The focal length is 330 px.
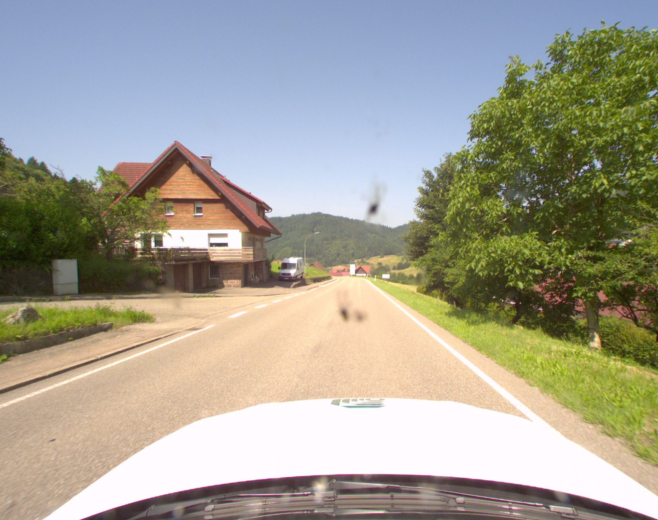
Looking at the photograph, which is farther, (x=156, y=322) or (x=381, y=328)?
(x=156, y=322)

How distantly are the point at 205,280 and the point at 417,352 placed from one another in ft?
84.5

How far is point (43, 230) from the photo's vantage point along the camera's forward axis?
13914 millimetres

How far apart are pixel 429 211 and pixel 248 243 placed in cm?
1710

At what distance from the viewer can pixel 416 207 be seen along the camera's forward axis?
25591 mm

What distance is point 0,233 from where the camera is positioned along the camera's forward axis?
12.3m

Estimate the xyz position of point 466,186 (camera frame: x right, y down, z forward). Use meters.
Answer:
(3.84, -2.00, 9.00)

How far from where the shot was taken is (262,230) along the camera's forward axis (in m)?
34.8

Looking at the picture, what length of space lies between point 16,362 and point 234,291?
766 inches

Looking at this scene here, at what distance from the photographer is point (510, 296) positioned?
1429 cm

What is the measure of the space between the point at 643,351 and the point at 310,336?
23.8 metres

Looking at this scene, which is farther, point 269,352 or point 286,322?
point 286,322

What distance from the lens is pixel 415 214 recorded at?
25.7 m

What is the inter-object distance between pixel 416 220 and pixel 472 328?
17966 millimetres

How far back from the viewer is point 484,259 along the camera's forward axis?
7356 mm

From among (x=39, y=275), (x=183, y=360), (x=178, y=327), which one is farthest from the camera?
(x=39, y=275)

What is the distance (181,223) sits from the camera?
28836 mm

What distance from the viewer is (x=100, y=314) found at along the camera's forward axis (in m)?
9.04

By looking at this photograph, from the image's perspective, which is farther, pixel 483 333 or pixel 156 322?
pixel 156 322

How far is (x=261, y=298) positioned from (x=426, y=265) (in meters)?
11.0

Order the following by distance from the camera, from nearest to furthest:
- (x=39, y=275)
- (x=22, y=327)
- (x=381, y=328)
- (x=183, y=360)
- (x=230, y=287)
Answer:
1. (x=183, y=360)
2. (x=22, y=327)
3. (x=381, y=328)
4. (x=39, y=275)
5. (x=230, y=287)

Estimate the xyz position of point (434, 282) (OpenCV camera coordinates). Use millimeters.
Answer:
(7075, 1513, 21587)

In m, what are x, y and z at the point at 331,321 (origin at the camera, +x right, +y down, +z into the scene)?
(0.12, 1.90, 10.28)
